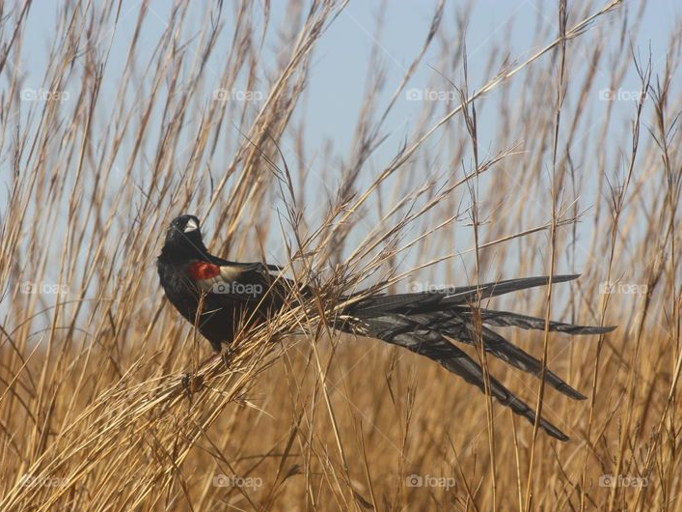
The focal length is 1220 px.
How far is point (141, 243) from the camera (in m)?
1.401
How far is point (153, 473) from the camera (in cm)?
124.6
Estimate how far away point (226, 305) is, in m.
1.410
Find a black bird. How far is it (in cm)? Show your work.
Position in the image: (359, 311)
Edges: (158, 272), (610, 330)
Size in pixels = √((610 - 158)² + (330 - 272)²) = 456 px
Actual size ≈ 45.0 cm
Depth = focal length × actual size / size in pixels = 1220 × 45.0 / 456 = 120.4 cm
